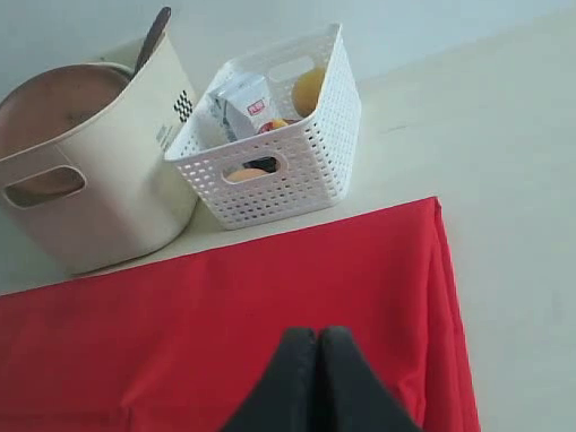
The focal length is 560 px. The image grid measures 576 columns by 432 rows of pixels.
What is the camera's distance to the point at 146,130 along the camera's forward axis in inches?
20.36

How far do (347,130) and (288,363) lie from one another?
1.458 ft

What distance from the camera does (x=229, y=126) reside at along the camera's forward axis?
0.52m

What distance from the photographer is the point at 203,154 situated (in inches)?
18.29

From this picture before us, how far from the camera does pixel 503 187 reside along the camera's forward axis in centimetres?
40.9

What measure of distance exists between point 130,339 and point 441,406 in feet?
0.84

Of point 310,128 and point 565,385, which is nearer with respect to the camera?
point 565,385

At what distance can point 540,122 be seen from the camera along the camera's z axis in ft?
1.49

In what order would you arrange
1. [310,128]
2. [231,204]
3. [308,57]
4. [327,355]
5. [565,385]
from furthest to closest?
[308,57], [231,204], [310,128], [565,385], [327,355]

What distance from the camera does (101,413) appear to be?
15.45 inches

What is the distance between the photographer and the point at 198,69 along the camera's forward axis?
682 millimetres

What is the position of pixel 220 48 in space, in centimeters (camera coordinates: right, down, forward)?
(-7.9, -19.8, 66.1)

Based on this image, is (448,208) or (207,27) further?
(207,27)

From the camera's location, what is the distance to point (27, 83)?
56.2cm

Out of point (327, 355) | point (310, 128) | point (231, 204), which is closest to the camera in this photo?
point (327, 355)

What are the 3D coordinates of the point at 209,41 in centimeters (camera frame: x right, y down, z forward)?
(-9.1, -20.4, 65.8)

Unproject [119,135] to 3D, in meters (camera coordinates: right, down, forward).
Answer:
(-0.144, -0.069, 0.487)

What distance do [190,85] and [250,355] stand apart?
370 millimetres

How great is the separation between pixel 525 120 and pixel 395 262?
0.19 meters

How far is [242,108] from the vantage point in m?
0.50

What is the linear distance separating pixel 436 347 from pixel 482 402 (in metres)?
0.04

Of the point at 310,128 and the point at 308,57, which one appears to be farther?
the point at 308,57
